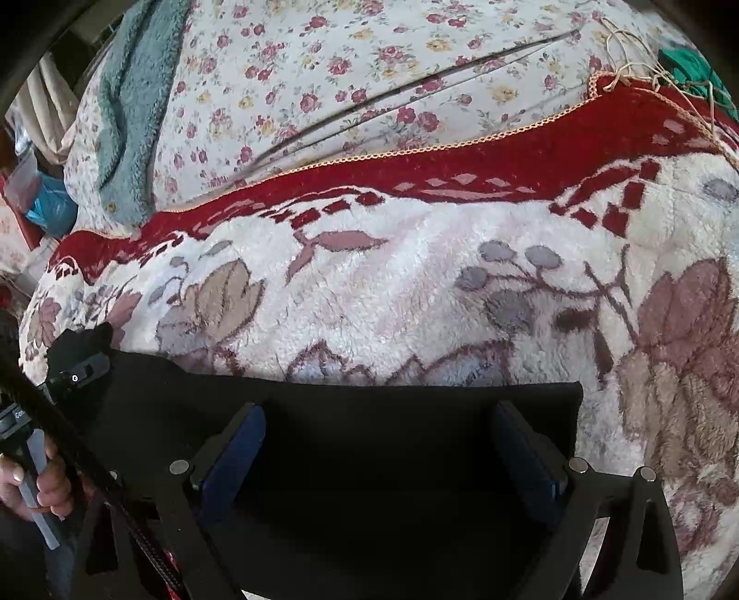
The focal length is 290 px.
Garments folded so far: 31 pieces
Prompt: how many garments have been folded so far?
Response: 31 pieces have been folded so far.

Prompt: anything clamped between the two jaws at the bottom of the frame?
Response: no, jaws look open

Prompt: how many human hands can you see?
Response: one

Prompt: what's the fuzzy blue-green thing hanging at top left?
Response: a fluffy towel or blanket

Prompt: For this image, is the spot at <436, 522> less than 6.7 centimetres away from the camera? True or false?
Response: False.

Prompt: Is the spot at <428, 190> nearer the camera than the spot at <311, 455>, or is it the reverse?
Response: spot at <311, 455>

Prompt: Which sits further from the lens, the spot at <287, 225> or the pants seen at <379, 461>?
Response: spot at <287, 225>

